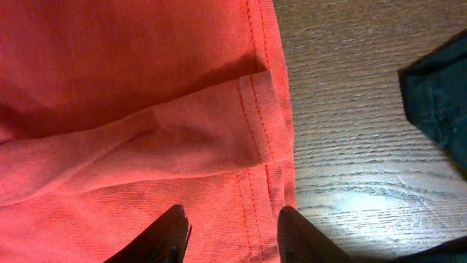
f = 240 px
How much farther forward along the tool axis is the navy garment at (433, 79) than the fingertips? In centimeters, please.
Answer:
3.7 cm
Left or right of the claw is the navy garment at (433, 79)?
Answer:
Right
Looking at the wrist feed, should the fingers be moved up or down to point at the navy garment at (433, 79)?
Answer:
Up
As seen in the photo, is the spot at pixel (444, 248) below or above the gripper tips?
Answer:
Below
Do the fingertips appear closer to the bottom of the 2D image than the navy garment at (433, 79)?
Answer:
Yes
